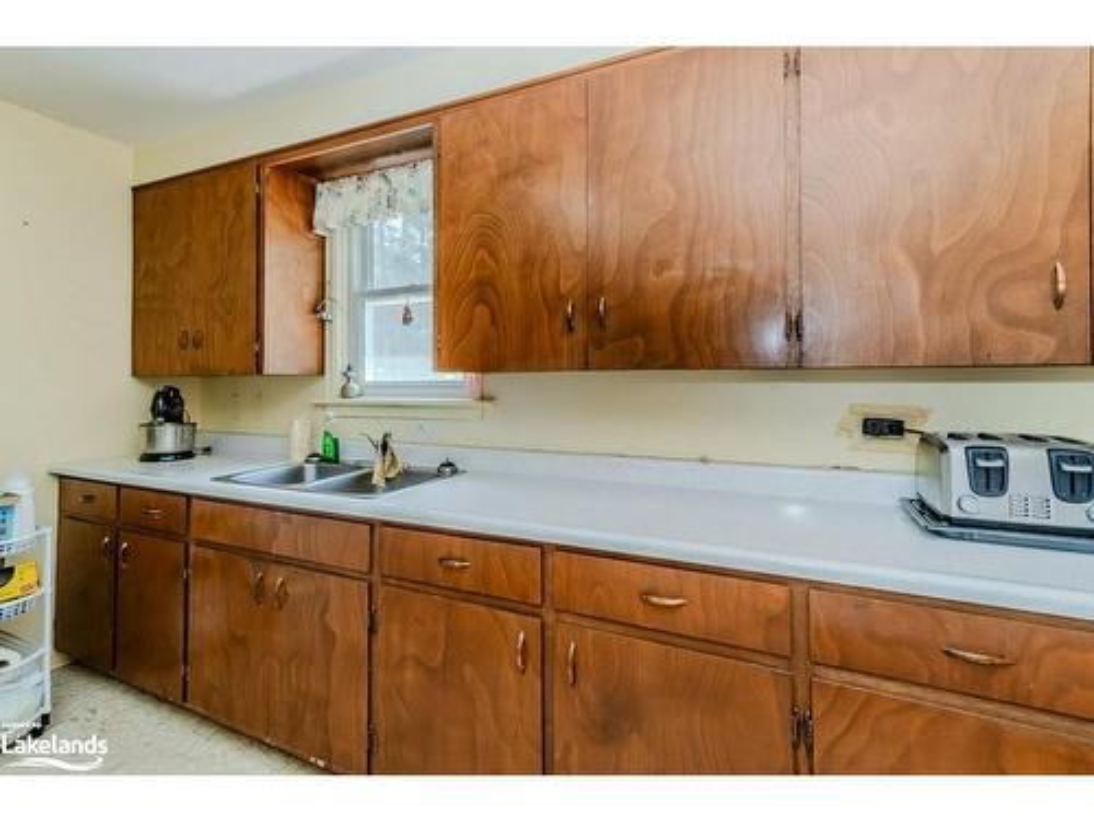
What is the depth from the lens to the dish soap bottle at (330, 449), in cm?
239.6
